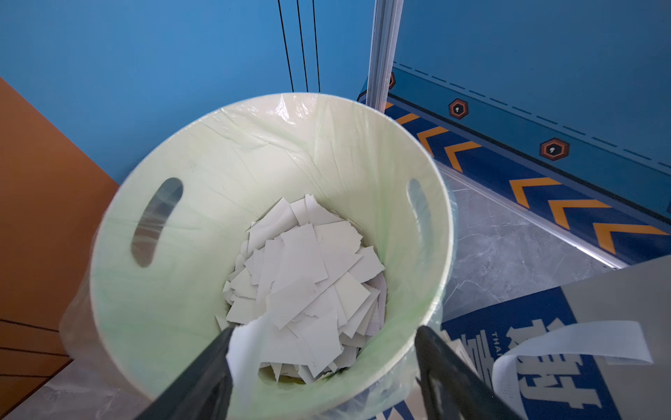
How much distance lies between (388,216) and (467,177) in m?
0.450

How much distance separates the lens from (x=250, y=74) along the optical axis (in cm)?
38.8

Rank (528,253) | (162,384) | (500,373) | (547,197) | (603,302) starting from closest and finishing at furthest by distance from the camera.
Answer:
(162,384) → (603,302) → (500,373) → (528,253) → (547,197)

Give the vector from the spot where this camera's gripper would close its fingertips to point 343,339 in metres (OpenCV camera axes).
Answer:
(0.019, 0.112, 0.210)

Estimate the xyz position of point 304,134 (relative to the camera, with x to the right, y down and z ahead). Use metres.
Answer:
(-0.029, -0.083, 0.293)

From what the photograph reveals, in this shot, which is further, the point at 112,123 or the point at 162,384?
the point at 112,123

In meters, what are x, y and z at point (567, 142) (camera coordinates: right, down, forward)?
(0.452, -0.112, 0.442)

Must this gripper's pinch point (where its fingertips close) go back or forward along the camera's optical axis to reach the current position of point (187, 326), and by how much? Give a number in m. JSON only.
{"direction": "forward", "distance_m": 0.114}

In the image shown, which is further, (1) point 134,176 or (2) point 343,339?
(2) point 343,339

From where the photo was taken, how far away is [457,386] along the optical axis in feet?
0.226

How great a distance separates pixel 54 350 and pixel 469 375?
593 mm

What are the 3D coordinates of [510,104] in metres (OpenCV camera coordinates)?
(0.367, -0.192, 0.471)

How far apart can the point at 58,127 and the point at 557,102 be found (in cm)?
72.9

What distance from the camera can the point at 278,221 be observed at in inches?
15.23

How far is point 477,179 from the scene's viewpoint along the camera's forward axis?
0.613 metres

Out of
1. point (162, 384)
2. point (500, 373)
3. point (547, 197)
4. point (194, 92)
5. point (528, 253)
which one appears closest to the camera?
point (162, 384)

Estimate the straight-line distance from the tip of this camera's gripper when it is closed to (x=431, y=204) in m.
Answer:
0.137

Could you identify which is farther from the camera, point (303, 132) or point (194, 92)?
point (194, 92)

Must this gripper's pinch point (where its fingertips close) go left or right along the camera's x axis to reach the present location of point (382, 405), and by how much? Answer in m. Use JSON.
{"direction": "right", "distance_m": 0.032}

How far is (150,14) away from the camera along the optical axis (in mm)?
264

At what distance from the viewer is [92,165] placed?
293 millimetres

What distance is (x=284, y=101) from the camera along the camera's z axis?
26.0 centimetres

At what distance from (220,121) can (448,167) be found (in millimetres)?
593

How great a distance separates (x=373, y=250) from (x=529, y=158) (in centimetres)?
42.3

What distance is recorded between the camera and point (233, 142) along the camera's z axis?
0.276 m

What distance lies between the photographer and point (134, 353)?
0.135m

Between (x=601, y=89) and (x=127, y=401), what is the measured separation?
34.28 inches
